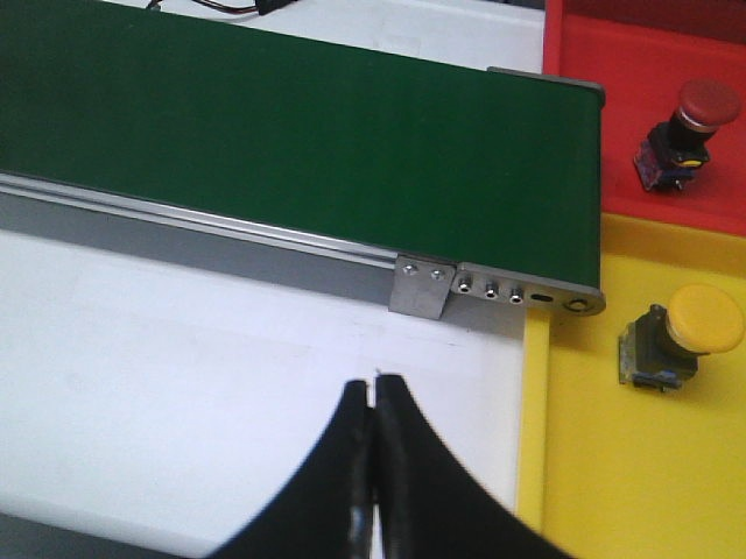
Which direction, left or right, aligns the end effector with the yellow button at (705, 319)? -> right
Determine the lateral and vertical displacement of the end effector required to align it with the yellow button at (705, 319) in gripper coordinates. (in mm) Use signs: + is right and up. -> (167, -58)
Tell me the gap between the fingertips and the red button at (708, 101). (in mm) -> 356
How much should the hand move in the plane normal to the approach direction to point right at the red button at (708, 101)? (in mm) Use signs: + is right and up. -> (210, 40)
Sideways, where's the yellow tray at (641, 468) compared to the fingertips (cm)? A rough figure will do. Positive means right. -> 15
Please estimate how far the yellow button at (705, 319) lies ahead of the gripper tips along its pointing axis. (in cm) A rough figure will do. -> 17
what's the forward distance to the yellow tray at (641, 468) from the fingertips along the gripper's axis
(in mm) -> 170
